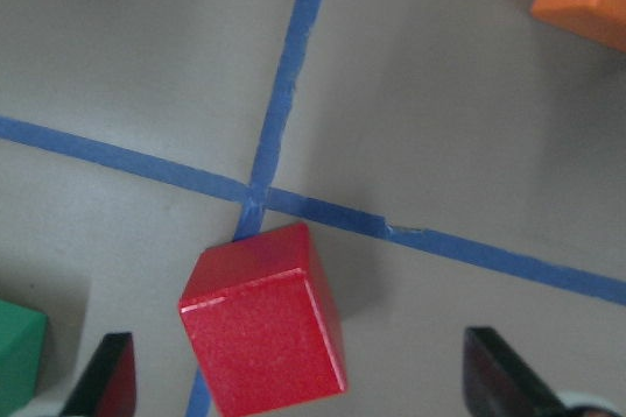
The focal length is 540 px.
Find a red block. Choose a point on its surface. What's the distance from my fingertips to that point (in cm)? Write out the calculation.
Where the fingertips would meet: at (295, 341), depth ≈ 16.0 cm
Red block: at (257, 306), depth ≈ 18.7 cm
Ahead = object depth - fingertip depth = 18.7 - 16.0 = 2.7 cm
Right of the fingertips ≈ -1.1 cm
Down from the fingertips ≈ -0.2 cm
Straight-line distance = sqrt(ahead^2 + right^2 + down^2) = sqrt(2.7^2 + (-1.1)^2 + (-0.2)^2) = 2.9 cm
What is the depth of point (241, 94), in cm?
22.3
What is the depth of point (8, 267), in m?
0.249
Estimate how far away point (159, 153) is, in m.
0.231
